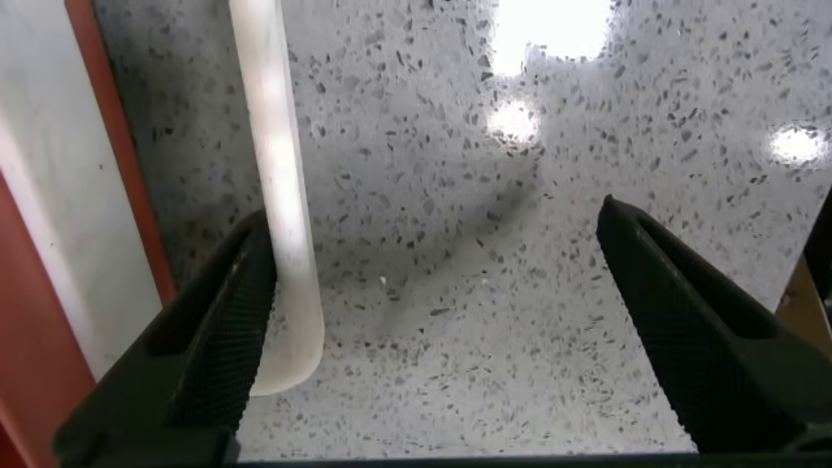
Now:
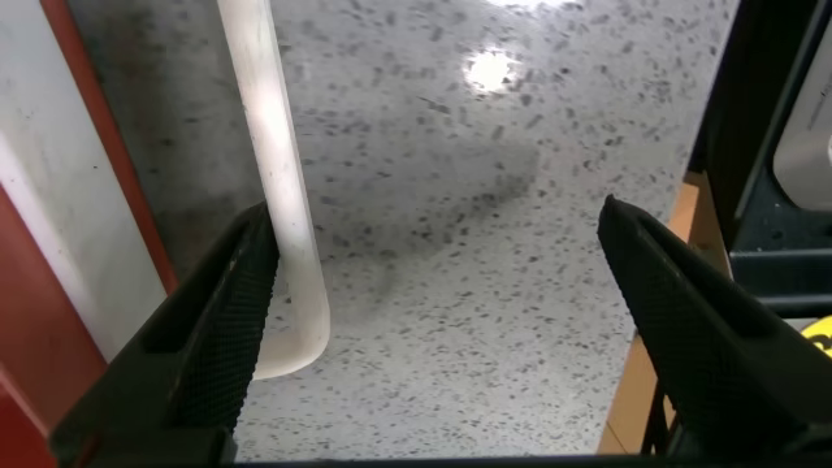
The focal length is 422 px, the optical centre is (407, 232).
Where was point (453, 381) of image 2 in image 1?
[568, 408]
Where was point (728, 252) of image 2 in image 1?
[823, 300]
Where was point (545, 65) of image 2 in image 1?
[708, 105]
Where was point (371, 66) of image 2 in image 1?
[559, 96]
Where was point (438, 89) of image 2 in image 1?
[613, 120]
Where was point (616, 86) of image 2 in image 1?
[768, 128]
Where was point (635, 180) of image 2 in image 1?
[771, 217]
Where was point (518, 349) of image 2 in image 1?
[635, 378]
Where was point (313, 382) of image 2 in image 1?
[437, 399]
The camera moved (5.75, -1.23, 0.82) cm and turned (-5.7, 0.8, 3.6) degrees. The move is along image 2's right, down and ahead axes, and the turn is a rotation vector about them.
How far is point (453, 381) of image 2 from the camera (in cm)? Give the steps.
Match in image 1: (568, 408)
Lens distortion: small
Corrected for the turn = (568, 408) rotated by (5.7, -0.8, -3.6) degrees = (565, 350)
Shift in x = 565 - 453 = 112 px
Pixels from centre = 565 - 407 = 158 px
Depth = (focal length * move right - pixels from centre * move ahead) / shift = (422 * 5.75 - 158 * 0.82) / 112 = (2426.5 - 129.56) / 112 = 2296.94 / 112 = 20.5 cm
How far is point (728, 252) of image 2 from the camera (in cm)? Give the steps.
Match in image 1: (823, 300)
Lens distortion: small
Corrected for the turn = (823, 300) rotated by (5.7, -0.8, -3.6) degrees = (810, 231)
Shift in x = 810 - 728 = 82 px
Pixels from centre = 810 - 407 = 403 px
Depth = (focal length * move right - pixels from centre * move ahead) / shift = (422 * 5.75 - 403 * 0.82) / 82 = (2426.5 - 330.46) / 82 = 2096.04 / 82 = 25.6 cm
